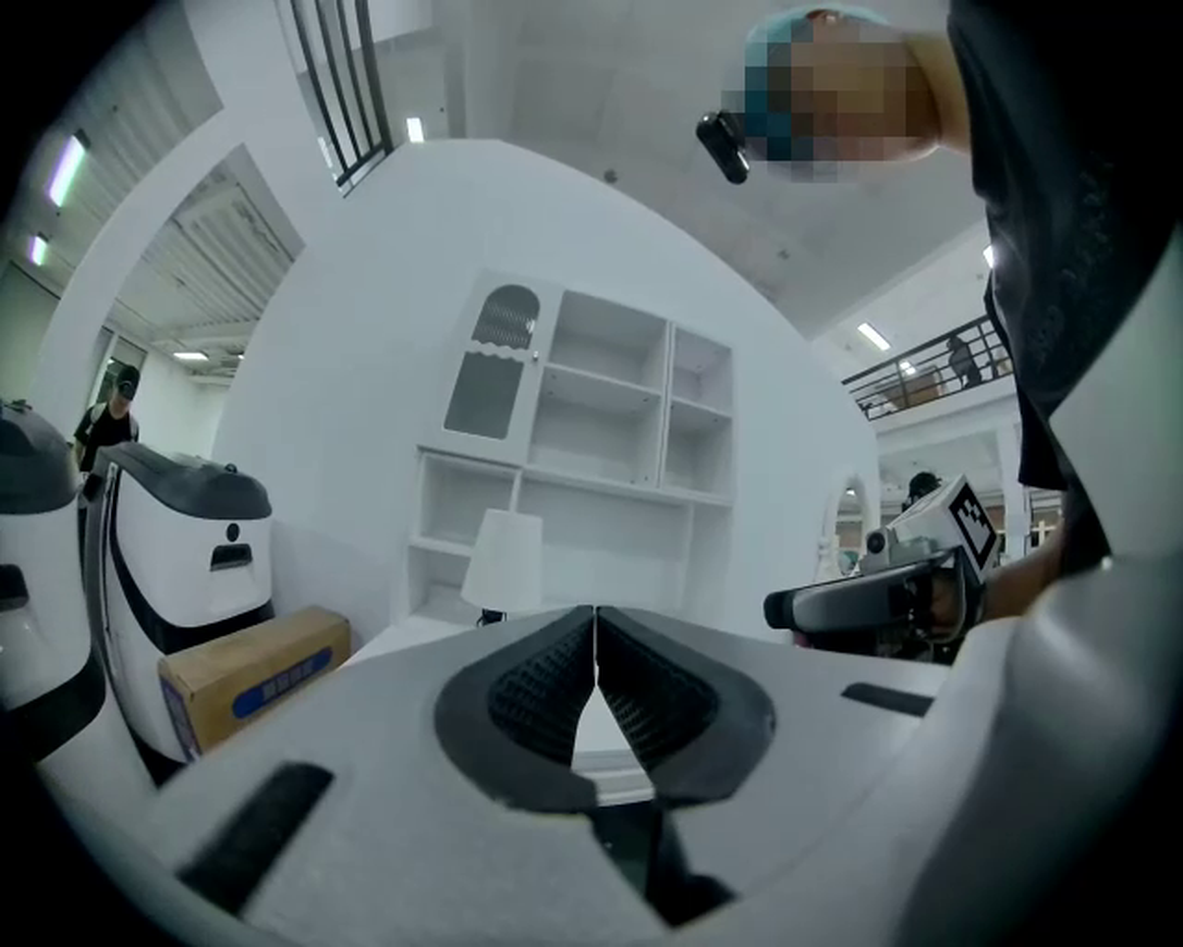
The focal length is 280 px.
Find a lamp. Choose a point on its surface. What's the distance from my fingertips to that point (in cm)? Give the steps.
Where the fingertips would meet: pixel (611, 599), depth: about 11.0 cm
Lamp: pixel (503, 579), depth: about 45.0 cm
Forward = object depth - fingertip depth = 45.0 - 11.0 = 34.0 cm
Right of the fingertips: about -16.0 cm
Down from the fingertips: about 13.5 cm
Total distance = sqrt(forward^2 + right^2 + down^2) = sqrt(34.0^2 + (-16.0)^2 + 13.5^2) = 39.9 cm
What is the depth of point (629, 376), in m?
1.139
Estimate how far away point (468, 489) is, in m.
0.918
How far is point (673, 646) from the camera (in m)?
0.073
